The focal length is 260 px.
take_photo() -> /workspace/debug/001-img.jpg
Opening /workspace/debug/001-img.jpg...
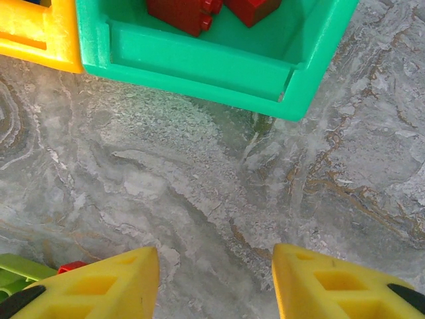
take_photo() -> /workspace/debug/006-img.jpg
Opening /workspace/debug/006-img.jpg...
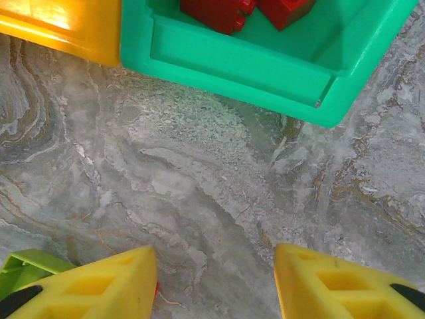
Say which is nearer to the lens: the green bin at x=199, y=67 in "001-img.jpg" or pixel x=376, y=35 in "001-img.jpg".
Pretty sure it's the green bin at x=199, y=67 in "001-img.jpg".
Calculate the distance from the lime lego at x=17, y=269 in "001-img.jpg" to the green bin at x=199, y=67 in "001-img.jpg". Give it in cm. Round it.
That's roughly 13 centimeters.
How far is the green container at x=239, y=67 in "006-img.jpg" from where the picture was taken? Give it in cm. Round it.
About 13 centimeters.
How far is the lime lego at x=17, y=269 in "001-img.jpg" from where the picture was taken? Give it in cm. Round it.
Somewhere near 12 centimeters.
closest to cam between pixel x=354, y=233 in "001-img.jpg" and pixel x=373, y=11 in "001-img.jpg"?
Pixel x=354, y=233 in "001-img.jpg".
